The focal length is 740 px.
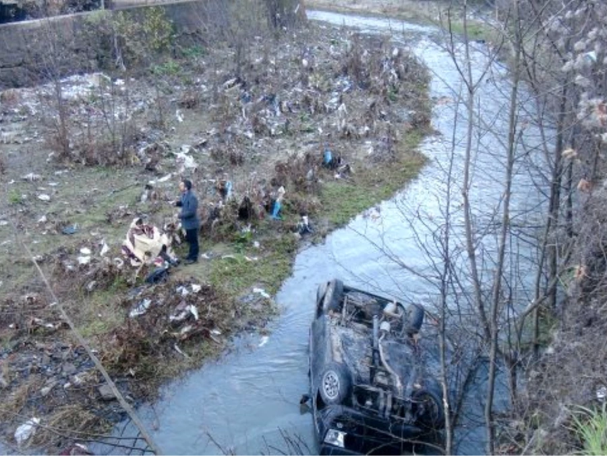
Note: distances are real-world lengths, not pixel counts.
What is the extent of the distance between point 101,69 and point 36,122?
3.65 m

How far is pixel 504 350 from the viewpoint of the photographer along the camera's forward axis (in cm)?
692

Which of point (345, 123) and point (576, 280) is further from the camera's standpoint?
point (345, 123)

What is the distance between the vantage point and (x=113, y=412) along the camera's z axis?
8.39 meters

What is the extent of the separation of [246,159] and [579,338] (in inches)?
379

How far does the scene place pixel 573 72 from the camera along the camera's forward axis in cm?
663

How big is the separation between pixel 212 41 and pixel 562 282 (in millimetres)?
16013

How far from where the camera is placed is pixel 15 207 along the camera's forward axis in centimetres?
1220

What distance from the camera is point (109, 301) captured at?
9945 millimetres

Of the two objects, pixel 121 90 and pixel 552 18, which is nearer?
pixel 552 18

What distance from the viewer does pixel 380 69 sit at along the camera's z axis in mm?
20176

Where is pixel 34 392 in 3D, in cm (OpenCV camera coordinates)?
(-305, 185, 833)

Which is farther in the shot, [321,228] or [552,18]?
[321,228]

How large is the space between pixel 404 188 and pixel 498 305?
9.23 m

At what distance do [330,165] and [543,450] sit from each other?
34.3 ft

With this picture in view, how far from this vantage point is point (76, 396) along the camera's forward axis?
838 centimetres

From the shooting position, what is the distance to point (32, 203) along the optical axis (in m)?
12.4

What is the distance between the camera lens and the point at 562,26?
23.1 feet

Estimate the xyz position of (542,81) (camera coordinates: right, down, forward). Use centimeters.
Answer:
(216, -132, 669)

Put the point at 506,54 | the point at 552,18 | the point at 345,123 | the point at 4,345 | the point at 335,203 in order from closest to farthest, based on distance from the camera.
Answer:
the point at 552,18
the point at 506,54
the point at 4,345
the point at 335,203
the point at 345,123

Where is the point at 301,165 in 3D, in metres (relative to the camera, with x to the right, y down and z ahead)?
(-0.05, -1.18, 13.95)

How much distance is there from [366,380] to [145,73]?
13.6 meters

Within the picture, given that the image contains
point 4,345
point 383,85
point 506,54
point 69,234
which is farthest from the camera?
point 383,85
